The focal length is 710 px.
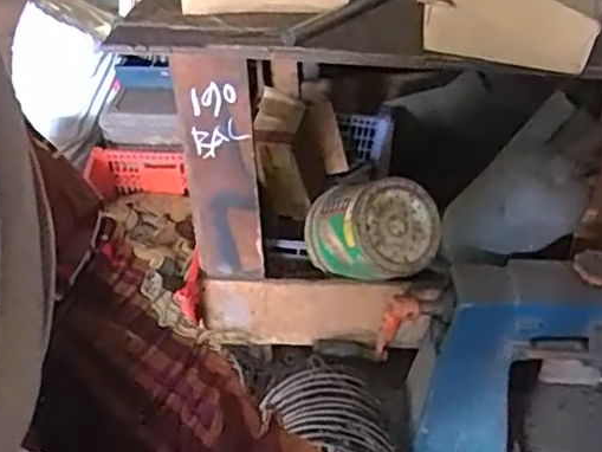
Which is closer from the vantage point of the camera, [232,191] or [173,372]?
[173,372]

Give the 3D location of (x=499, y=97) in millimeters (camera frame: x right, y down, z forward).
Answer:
(455, -296, 1649)

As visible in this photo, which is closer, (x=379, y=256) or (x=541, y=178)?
(x=541, y=178)

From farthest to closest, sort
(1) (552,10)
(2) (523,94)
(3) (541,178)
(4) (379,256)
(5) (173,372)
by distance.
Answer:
(2) (523,94) > (4) (379,256) > (3) (541,178) > (1) (552,10) > (5) (173,372)

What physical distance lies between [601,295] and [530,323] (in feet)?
0.364

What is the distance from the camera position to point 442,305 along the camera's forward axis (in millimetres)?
1157

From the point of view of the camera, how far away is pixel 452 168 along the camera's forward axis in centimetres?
185.0

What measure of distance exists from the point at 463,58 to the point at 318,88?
3.351ft

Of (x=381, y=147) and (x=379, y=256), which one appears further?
(x=381, y=147)

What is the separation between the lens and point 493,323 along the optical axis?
1.156 metres

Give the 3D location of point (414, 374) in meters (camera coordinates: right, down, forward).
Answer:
(0.205, 0.268, 1.343)

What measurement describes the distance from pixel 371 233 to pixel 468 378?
0.295 m

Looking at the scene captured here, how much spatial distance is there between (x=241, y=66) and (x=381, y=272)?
17.90 inches

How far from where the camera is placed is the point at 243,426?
0.344 m

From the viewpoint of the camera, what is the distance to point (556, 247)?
128.8cm

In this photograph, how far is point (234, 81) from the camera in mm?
1072

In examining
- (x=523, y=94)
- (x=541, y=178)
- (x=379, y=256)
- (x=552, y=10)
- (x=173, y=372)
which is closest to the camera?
(x=173, y=372)

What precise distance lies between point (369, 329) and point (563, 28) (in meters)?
0.715

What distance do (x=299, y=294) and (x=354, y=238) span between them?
18.8 cm

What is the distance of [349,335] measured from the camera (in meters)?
1.423

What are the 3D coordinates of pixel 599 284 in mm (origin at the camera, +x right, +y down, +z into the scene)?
(442, 85, 1101)

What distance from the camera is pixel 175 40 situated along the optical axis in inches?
40.20

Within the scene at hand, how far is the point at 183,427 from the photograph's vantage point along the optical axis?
1.088 feet
